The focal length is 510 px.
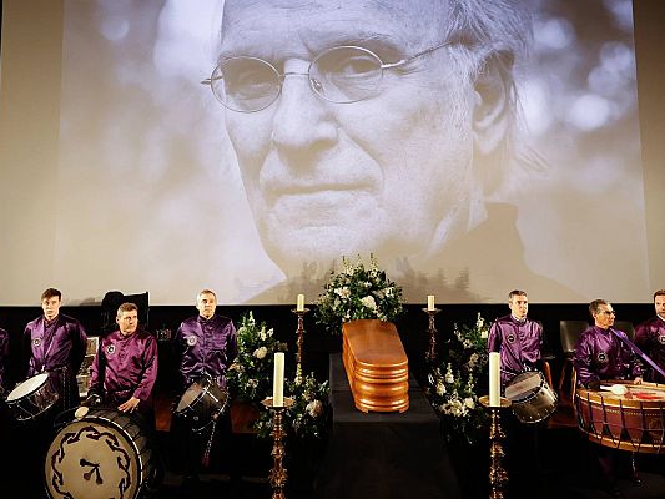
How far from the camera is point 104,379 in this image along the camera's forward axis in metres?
4.70

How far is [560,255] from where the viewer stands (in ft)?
21.6

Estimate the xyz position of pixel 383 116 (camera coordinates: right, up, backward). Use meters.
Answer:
(0.70, 1.80, -6.84)

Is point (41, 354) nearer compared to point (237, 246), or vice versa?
point (41, 354)

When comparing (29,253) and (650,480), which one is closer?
(650,480)

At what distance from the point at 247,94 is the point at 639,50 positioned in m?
5.41

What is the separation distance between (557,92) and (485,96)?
0.95m

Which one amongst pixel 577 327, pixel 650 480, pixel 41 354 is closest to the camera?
pixel 650 480

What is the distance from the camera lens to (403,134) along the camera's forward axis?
6.81 metres

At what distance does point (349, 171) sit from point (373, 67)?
1.46m

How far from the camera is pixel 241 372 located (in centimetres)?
554

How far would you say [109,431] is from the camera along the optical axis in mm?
3535

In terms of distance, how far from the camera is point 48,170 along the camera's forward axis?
7.04m

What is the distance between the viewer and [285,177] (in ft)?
22.6

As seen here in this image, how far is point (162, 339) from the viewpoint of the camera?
6427mm

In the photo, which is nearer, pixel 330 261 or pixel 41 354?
pixel 41 354

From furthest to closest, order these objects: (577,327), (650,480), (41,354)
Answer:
(577,327) → (41,354) → (650,480)

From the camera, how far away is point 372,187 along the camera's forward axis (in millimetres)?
6788

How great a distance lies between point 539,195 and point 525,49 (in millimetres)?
2004

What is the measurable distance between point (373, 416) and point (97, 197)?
5.32m

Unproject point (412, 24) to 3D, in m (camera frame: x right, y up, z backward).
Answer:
(1.09, 3.06, -6.83)

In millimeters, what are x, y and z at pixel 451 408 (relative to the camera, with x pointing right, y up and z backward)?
(1067, -1430, -4509)

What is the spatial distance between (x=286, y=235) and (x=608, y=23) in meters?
5.28
